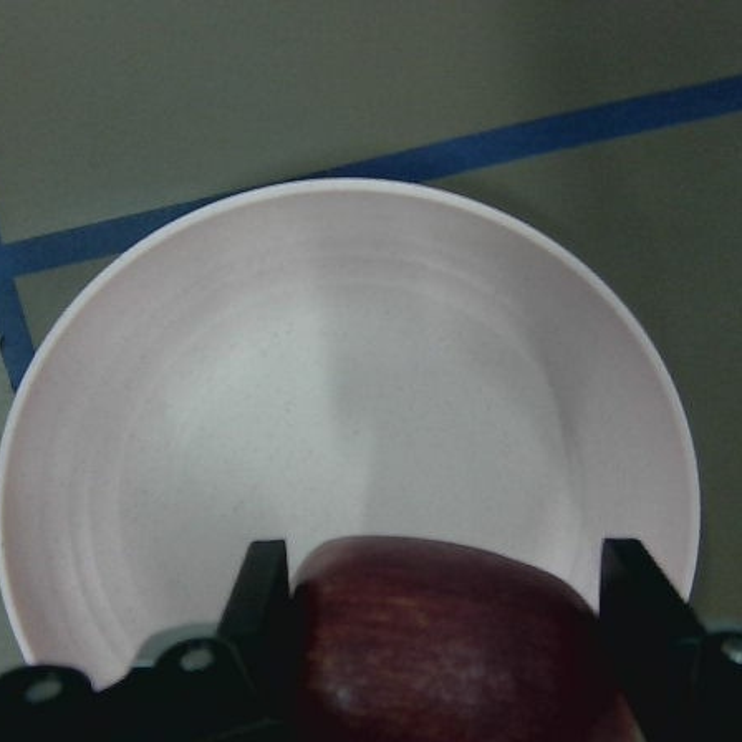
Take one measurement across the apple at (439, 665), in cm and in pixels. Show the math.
Physical span: about 5.4 cm
Edge pixels: (302, 665), (607, 665)
Apparent span = 607 - 302 = 305 px
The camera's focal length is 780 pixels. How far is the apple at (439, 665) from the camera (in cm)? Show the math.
Depth = focal length * physical span / apparent span = 780 * 5.4 / 305 = 13.8 cm
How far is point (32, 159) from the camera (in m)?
0.222
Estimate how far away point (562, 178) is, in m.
0.227
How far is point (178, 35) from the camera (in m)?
0.217
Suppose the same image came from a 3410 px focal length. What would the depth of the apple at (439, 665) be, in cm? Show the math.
Depth = focal length * physical span / apparent span = 3410 * 5.4 / 305 = 60.4 cm
